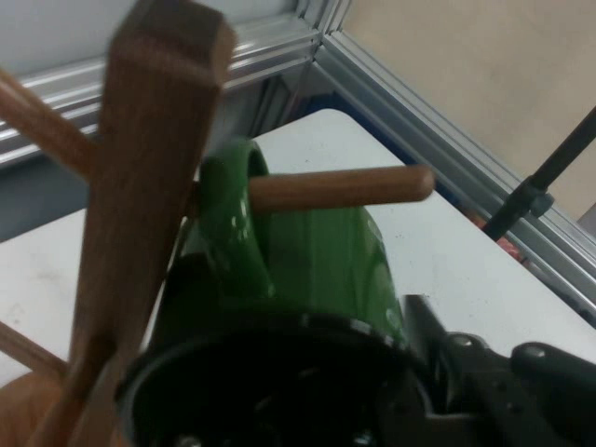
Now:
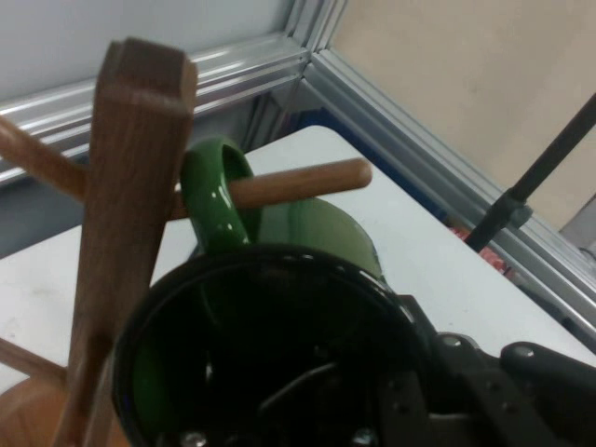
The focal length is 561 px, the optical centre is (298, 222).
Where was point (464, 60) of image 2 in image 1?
[482, 44]
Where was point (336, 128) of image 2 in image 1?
[349, 113]
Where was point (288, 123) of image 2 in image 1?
[297, 107]
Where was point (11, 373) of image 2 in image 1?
[13, 365]
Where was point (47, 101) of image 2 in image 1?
[51, 78]
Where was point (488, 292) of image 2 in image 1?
[509, 284]
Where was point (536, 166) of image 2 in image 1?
[561, 152]
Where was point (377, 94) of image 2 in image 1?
[391, 78]
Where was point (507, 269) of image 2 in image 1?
[523, 259]
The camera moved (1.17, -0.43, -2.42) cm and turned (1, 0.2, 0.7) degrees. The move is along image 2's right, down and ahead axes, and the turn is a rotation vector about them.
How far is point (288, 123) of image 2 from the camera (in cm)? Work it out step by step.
Same point in image 1: (297, 107)
Lens distortion: small
With the camera's turn undone = (297, 107) rotated by (-1, -0.2, -0.7) degrees = (294, 117)
Parallax in x = 294 − 288 = 6 px, too small to triangulate
Depth by eye ≈ 104.2 cm
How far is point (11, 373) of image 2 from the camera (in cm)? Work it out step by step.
Same point in image 1: (13, 365)
Lens distortion: small
With the camera's turn undone = (13, 365) rotated by (-1, -0.2, -0.7) degrees = (11, 379)
Parallax in y = 379 − 373 = 6 px, too small to triangulate
Depth by eye ≈ 39.3 cm
